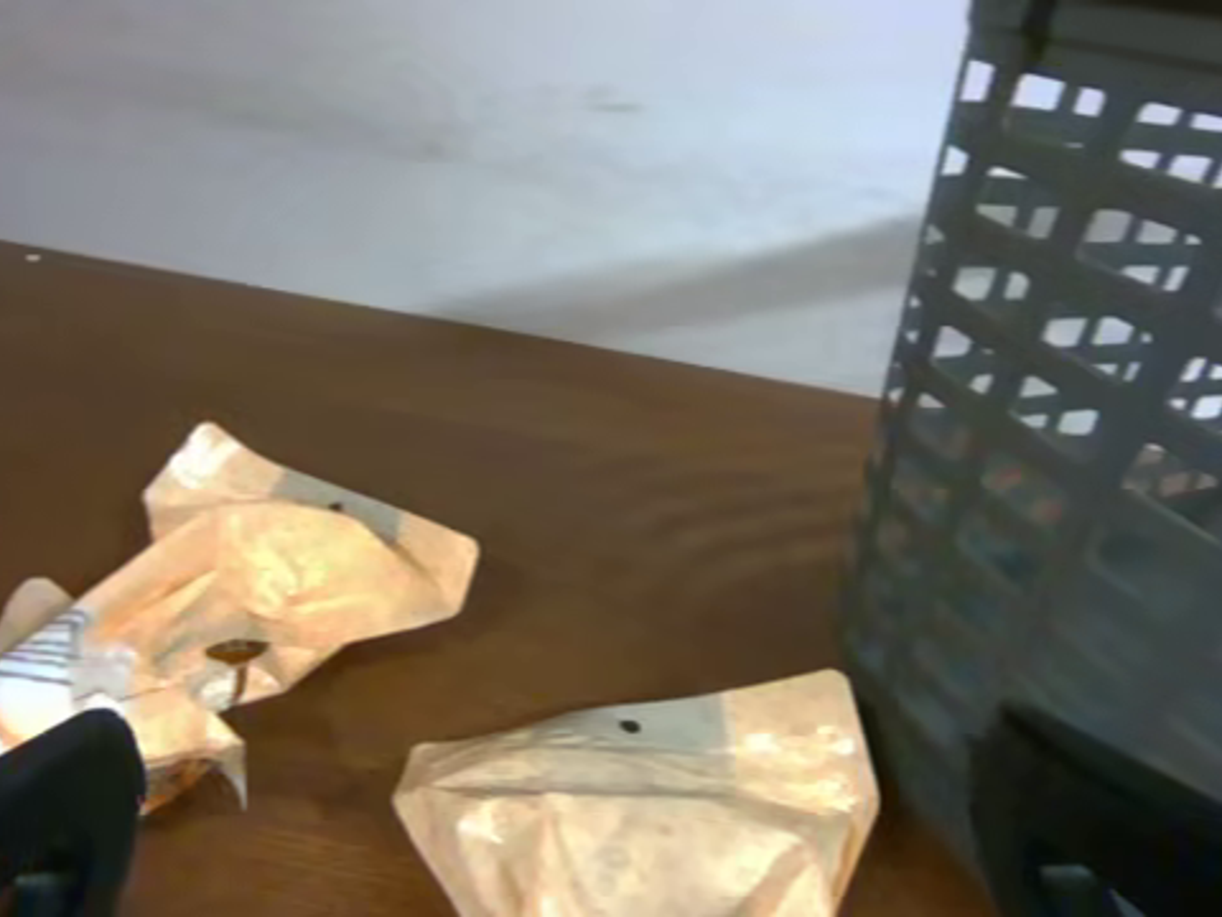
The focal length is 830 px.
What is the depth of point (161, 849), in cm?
24.9
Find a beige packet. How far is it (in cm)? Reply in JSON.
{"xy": [678, 806], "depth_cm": 22.8}
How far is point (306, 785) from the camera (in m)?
0.275
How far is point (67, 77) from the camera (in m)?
0.570
